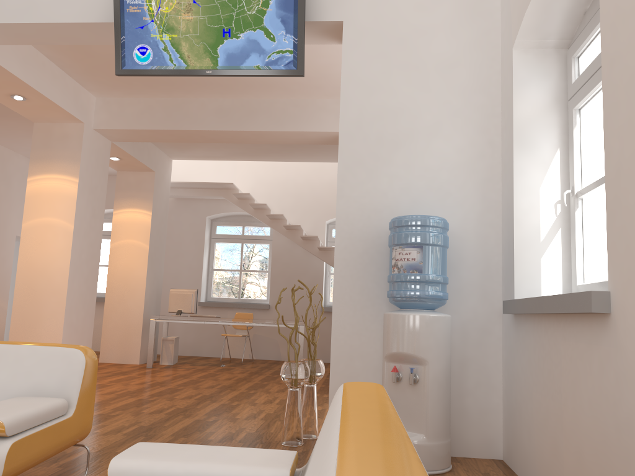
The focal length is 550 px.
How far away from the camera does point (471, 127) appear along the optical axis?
381 centimetres

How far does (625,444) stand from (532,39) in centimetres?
255

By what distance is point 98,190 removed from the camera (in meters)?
6.90

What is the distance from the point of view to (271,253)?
1065cm

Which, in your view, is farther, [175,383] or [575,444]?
[175,383]

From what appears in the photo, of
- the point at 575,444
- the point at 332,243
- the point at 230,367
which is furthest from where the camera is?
the point at 332,243

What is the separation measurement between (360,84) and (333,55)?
1638mm

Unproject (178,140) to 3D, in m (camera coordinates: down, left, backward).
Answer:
(-1.25, 1.78, -7.02)

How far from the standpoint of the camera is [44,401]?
2459mm

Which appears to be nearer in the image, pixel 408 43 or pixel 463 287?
pixel 463 287

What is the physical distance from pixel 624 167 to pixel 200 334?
912 centimetres

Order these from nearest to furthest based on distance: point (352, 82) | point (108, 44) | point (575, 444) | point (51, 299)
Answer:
1. point (575, 444)
2. point (352, 82)
3. point (108, 44)
4. point (51, 299)

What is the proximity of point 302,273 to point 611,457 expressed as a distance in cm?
834

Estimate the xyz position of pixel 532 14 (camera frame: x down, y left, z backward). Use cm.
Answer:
(-134, -129, -329)

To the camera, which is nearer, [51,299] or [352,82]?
[352,82]

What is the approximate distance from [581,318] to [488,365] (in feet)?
4.55

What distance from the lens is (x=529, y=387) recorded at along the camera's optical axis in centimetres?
297

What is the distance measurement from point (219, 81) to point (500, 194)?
3641 millimetres

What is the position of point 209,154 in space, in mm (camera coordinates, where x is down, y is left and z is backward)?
(-1372, 1780, -9045)

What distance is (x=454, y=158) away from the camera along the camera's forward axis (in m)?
3.79

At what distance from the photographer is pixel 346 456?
0.83 m

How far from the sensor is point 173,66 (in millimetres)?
3991

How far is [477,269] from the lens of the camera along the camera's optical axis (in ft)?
12.1
